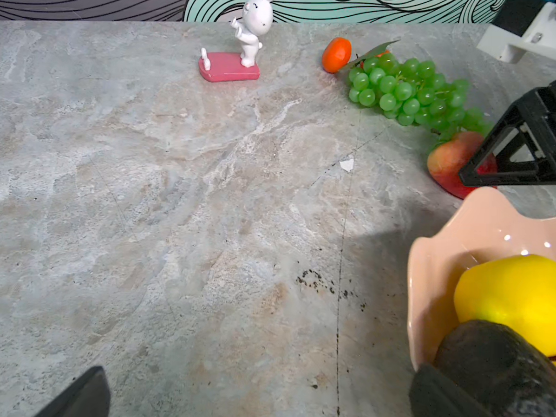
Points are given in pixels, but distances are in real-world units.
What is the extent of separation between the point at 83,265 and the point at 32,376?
0.236 ft

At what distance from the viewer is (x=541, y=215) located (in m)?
0.348

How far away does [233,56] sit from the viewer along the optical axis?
406 mm

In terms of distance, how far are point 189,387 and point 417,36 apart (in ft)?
2.016

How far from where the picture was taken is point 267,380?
0.212 m

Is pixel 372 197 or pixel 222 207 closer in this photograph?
pixel 222 207

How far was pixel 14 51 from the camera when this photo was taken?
0.364 meters

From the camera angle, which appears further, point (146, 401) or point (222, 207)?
point (222, 207)

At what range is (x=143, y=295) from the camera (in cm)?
22.9

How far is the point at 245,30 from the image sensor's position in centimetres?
36.9

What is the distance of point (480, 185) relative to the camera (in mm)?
299

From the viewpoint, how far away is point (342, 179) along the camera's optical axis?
1.083ft

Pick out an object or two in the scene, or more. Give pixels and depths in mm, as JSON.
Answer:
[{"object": "red fruit", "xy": [448, 159], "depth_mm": 320}, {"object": "salmon-pink fruit bowl", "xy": [544, 226], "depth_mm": 264}]

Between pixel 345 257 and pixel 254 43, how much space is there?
0.269 meters

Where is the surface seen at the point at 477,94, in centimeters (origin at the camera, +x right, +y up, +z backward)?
(29.0, 15.6, -47.2)

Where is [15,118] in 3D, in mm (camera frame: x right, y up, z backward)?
(-272, 87, -304)

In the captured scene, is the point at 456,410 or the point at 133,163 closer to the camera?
the point at 456,410

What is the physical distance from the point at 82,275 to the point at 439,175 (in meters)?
0.339
